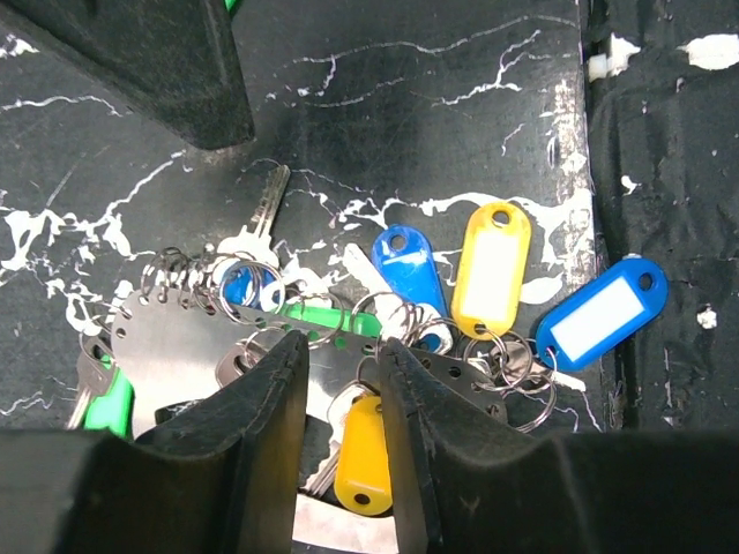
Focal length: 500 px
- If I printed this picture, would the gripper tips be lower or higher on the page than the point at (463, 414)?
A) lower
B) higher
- B) higher
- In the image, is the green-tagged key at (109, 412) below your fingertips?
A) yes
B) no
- A) yes
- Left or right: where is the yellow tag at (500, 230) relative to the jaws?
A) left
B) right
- B) right
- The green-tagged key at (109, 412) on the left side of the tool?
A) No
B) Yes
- B) Yes
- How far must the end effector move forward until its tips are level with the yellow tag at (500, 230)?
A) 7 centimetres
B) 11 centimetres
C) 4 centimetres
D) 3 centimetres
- C) 4 centimetres
